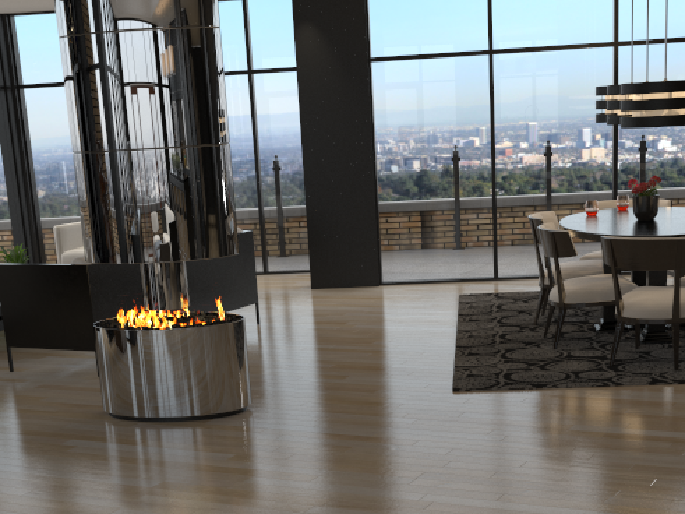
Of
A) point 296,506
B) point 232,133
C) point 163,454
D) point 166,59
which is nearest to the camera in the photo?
point 296,506

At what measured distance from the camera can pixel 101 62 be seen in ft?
22.0

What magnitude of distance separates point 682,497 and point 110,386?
3388mm

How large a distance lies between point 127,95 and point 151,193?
51cm

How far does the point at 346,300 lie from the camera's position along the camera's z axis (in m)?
11.0

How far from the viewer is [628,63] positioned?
37.5ft

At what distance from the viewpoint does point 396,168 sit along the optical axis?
1177cm

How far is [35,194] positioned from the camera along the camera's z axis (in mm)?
13449

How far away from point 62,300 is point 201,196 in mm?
2038

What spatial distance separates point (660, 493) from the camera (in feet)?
16.8

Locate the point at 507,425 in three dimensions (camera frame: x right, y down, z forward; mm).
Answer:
(862, 870, 6396)

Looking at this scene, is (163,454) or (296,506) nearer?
(296,506)

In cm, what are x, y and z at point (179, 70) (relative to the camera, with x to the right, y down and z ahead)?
(-85, -94, 668)

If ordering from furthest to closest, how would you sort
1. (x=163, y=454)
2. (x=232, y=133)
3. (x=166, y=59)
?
(x=232, y=133), (x=166, y=59), (x=163, y=454)

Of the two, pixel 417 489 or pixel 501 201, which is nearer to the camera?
pixel 417 489

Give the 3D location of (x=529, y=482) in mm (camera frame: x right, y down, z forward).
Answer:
(830, 987, 5374)

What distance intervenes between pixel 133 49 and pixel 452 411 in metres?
2.53

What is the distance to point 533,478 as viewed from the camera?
5.44 m

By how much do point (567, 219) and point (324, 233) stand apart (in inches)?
128

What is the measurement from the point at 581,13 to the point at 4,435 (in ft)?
22.4

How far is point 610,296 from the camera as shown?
811 centimetres

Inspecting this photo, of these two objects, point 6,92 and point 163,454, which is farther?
point 6,92

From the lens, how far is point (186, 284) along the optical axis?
23.2 ft
